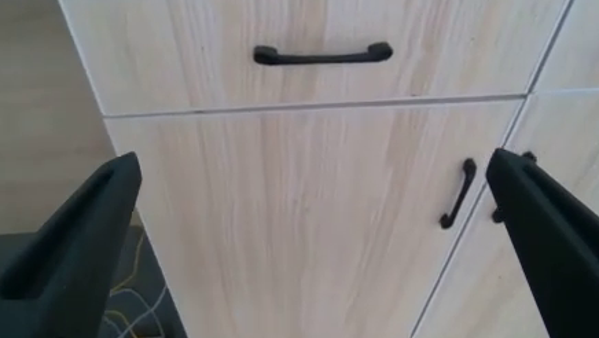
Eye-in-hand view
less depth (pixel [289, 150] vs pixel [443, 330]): Pixel [289, 150]
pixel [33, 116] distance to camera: 41.4 inches
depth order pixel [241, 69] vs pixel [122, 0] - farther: Pixel [241, 69]
